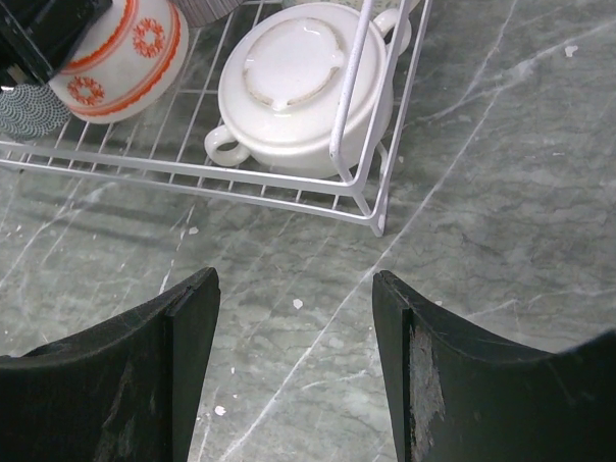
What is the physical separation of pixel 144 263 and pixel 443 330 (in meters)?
0.308

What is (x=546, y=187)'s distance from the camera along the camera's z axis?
262 mm

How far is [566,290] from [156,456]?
246 mm

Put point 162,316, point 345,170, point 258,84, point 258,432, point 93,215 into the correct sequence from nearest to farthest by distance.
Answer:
point 162,316, point 345,170, point 258,84, point 258,432, point 93,215

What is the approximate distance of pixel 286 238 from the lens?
0.310 meters

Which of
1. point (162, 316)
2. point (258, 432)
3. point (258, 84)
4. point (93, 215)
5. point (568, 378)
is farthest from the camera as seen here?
point (93, 215)

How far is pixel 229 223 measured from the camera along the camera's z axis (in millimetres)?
328

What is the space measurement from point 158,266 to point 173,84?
182mm

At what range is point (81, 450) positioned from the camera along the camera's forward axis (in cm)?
6.6

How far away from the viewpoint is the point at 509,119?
282mm

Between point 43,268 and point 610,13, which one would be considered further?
point 43,268

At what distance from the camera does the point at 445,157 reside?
289 millimetres

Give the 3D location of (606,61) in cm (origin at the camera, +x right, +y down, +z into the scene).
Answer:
(20.7, -11.7, 27.3)

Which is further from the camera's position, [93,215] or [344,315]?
[93,215]

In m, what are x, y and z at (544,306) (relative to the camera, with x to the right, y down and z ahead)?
(0.145, 0.046, 0.244)

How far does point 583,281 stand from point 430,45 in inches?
8.16

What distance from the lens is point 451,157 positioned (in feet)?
0.943

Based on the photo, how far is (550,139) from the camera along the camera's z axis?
270mm

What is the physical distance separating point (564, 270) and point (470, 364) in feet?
0.749

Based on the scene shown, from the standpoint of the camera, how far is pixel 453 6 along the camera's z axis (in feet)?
1.051

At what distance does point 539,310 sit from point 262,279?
188mm

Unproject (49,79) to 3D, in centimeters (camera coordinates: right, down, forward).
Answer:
(-13.8, -8.1, 21.2)

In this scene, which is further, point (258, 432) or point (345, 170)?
point (258, 432)
